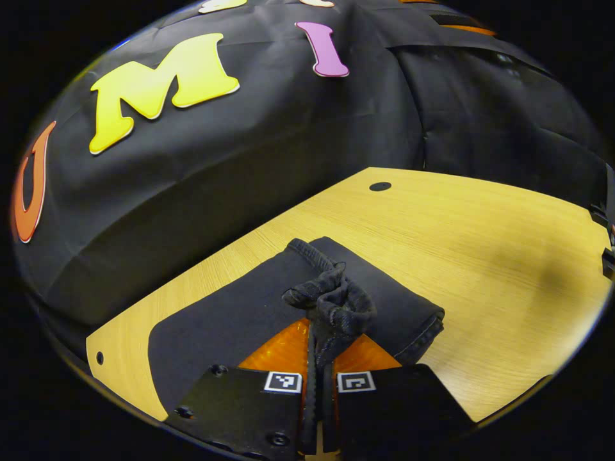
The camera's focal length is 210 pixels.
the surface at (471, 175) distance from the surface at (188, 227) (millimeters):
810
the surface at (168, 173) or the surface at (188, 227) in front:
surface at (168, 173)
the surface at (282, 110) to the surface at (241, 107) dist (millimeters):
95
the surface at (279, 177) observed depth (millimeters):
463
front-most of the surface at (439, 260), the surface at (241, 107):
surface at (439, 260)
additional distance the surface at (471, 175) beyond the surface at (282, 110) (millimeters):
96
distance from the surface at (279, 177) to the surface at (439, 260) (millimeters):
386
